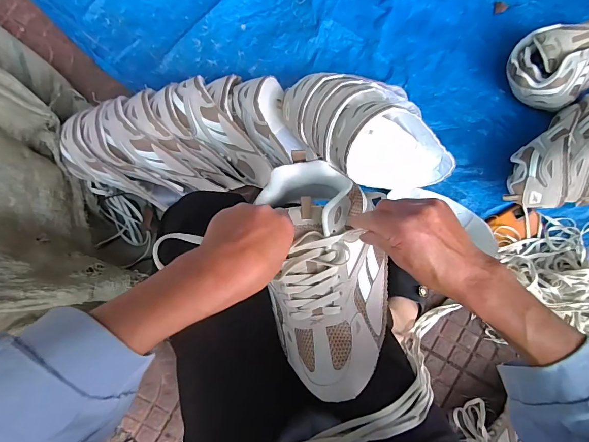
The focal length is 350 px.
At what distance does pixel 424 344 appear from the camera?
71.7 centimetres

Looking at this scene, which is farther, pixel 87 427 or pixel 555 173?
pixel 555 173

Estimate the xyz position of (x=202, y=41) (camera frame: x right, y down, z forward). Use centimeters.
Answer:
(-19.2, -38.2, 76.7)

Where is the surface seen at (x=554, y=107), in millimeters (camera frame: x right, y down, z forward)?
(539, -233, 681)

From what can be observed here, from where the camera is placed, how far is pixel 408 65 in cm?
76.4

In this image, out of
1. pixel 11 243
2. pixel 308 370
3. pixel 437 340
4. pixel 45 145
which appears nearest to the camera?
pixel 308 370

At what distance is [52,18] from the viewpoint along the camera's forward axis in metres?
0.787

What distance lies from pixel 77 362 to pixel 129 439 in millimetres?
683

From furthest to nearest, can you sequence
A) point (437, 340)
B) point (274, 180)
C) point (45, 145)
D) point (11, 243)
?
point (437, 340) → point (45, 145) → point (11, 243) → point (274, 180)

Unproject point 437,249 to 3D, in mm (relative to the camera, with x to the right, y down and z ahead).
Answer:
(113, 23, 263)

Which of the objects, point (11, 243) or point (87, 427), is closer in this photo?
point (87, 427)

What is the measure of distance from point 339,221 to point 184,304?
0.582 feet

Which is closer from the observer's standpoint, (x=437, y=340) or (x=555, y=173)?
(x=555, y=173)

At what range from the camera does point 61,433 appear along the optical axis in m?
0.194

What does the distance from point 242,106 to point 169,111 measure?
12.4cm

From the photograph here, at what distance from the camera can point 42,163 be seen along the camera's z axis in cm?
64.0

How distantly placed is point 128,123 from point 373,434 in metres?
0.591

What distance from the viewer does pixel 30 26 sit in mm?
793

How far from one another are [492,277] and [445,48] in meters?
0.689

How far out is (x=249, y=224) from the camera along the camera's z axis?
0.895 feet

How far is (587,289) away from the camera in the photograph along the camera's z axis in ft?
2.110

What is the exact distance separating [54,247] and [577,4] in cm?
115.3

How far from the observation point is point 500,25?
2.486 ft
